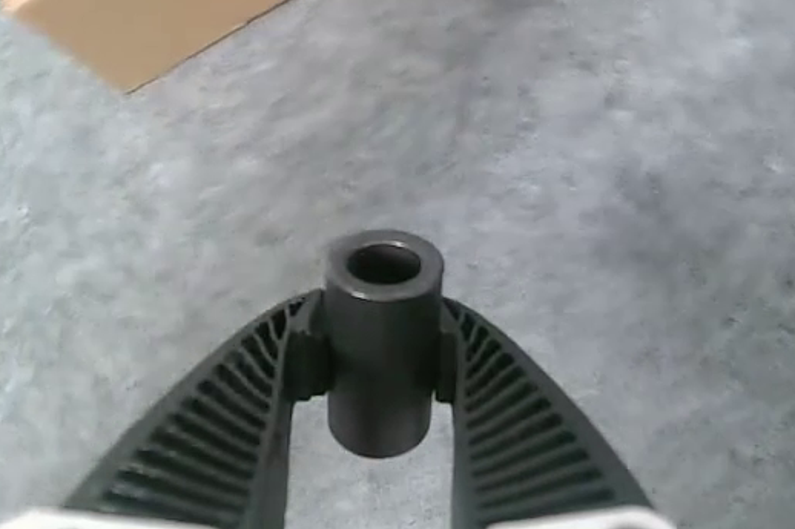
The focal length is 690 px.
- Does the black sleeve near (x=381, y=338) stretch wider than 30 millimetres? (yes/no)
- No
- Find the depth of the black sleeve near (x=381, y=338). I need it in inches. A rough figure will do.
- 4 inches
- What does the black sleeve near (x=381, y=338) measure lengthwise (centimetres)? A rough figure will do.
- 4 centimetres
